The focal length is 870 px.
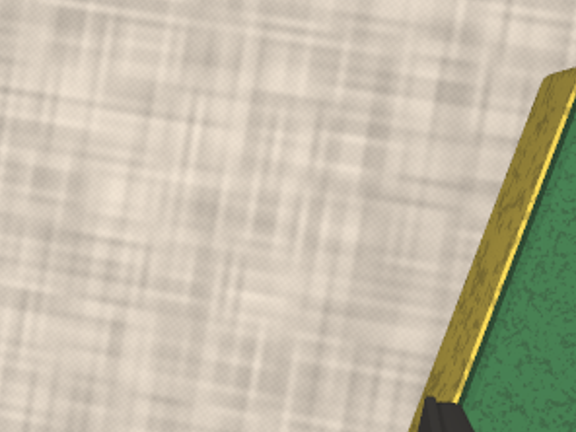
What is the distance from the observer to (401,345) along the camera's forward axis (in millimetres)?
165

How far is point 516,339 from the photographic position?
12.7 cm

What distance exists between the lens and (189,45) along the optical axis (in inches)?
6.40

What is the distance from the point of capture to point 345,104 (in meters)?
0.16

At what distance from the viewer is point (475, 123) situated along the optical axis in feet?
0.53

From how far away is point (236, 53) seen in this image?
16.2 cm

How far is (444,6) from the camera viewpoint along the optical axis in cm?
15.9

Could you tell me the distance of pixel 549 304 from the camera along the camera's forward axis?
0.414ft

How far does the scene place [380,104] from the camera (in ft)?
0.53
